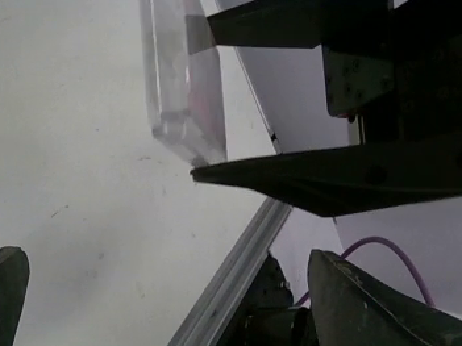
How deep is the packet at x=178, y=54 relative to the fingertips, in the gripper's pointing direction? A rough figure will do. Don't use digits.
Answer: three inches
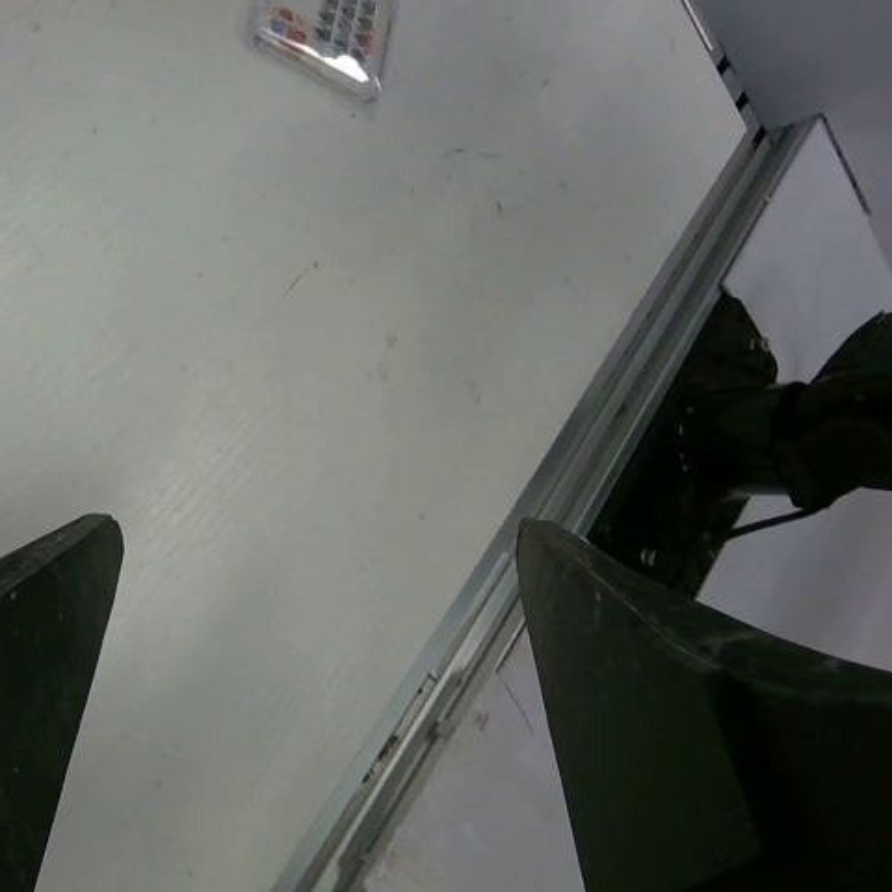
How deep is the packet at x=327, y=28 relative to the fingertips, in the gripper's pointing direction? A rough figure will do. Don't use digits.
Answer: ten inches
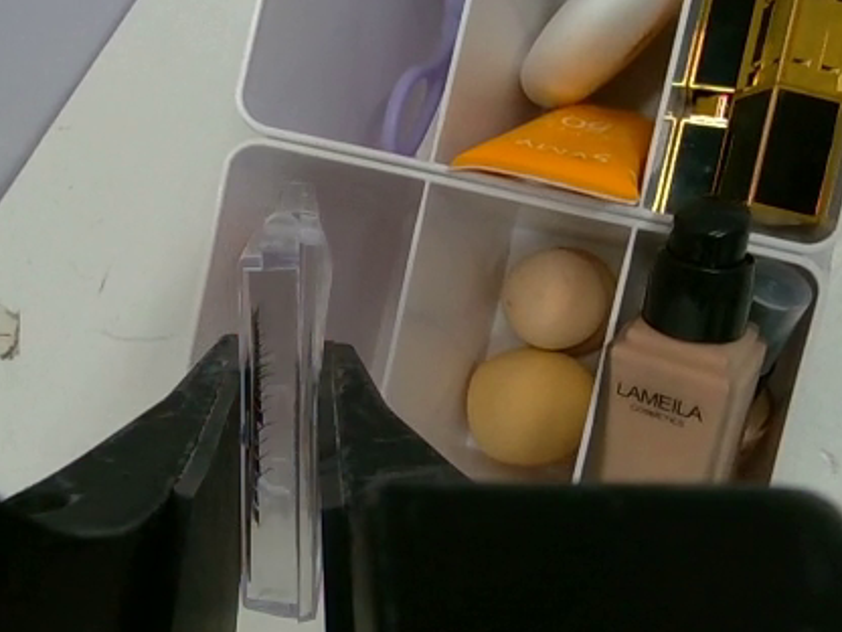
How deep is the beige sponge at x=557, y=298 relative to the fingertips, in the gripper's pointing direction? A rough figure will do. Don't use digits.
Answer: three inches
